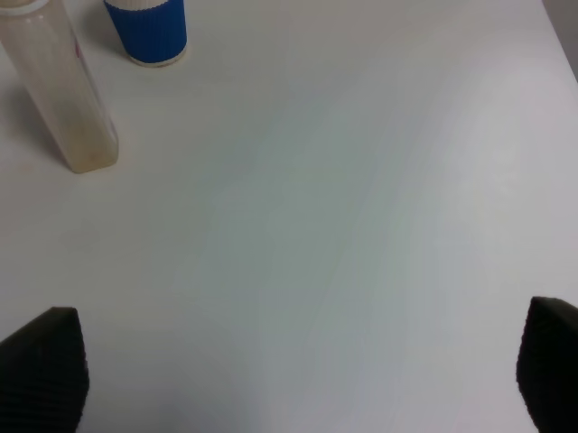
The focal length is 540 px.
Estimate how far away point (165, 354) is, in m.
0.34
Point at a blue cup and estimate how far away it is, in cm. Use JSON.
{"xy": [147, 29], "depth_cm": 45.9}
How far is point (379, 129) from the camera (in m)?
0.46
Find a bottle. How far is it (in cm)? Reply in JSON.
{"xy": [68, 90], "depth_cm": 35.6}
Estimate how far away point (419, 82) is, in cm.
49.7
